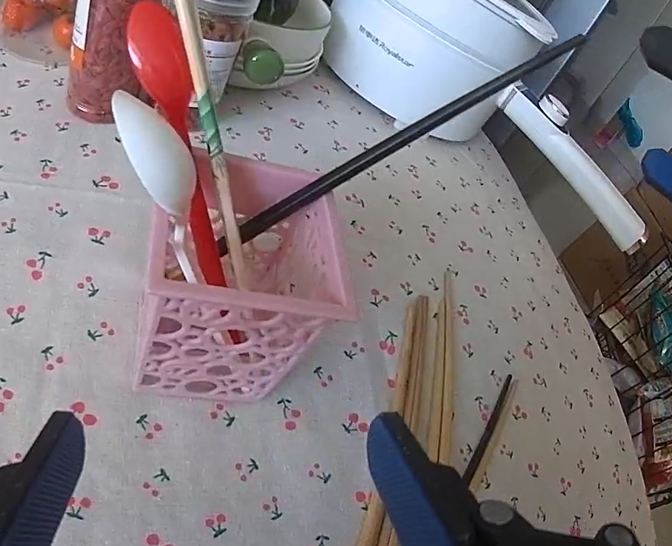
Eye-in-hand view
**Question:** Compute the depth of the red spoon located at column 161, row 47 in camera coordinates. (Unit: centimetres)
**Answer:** ~15.4 centimeters

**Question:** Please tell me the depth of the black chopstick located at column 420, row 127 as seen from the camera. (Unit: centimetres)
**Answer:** ~18.8 centimeters

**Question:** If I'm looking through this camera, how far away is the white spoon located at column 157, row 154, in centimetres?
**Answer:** ~14.8 centimeters

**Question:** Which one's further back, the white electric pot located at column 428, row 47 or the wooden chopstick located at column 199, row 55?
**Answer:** the white electric pot

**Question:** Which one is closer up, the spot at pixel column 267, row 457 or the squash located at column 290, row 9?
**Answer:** the spot at pixel column 267, row 457

